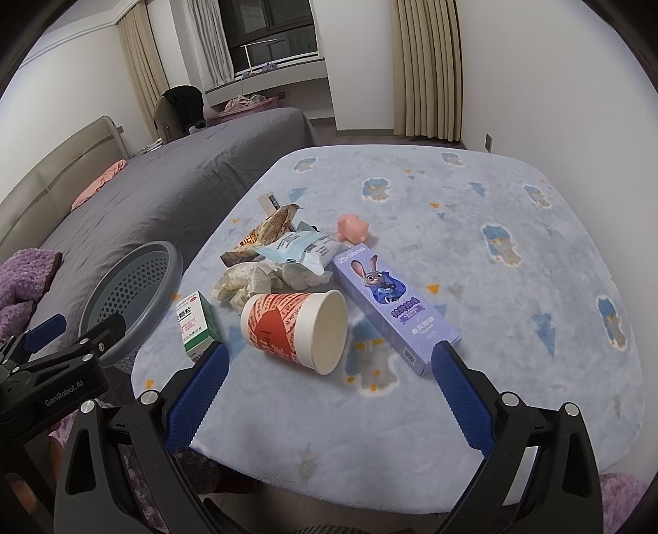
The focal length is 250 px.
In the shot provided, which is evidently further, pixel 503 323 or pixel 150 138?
pixel 150 138

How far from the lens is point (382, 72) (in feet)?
4.712

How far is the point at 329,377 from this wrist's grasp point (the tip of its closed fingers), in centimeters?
10.6

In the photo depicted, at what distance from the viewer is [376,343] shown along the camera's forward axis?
0.237m

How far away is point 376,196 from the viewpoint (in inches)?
16.05

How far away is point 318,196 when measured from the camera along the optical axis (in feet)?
1.421

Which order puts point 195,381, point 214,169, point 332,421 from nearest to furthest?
point 195,381 < point 332,421 < point 214,169

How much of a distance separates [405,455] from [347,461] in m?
0.048

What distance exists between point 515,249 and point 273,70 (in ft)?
8.398

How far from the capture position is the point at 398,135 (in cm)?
175.1

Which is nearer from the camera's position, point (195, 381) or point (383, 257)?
point (195, 381)

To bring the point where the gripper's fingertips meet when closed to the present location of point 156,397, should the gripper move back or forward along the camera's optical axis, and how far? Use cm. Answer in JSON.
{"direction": "back", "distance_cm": 6.5}

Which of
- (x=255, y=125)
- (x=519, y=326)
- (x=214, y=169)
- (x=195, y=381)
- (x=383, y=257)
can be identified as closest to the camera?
(x=195, y=381)

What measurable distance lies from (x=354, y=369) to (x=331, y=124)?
2662 millimetres

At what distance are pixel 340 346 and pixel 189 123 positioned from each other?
234.8 centimetres

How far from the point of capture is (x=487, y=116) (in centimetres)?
94.5

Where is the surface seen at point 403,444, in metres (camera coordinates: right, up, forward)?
(0.060, -0.134, 0.170)

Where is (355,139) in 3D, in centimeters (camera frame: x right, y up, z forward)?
(20.9, 115.7, 184.0)

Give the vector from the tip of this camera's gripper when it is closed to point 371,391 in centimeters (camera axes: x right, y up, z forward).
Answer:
(3.6, -6.1, 7.7)

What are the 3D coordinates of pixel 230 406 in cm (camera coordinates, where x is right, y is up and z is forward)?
(-9.7, -12.3, 21.0)

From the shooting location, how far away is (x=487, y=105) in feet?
3.027

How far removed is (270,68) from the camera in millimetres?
1951

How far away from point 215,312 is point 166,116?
2.201 meters

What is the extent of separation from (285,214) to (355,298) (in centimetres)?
13.0

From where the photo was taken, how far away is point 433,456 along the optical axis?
0.516 ft

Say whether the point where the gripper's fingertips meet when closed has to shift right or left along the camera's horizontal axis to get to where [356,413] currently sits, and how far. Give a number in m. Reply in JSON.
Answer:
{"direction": "right", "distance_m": 0.022}

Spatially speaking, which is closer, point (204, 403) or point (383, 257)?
point (204, 403)
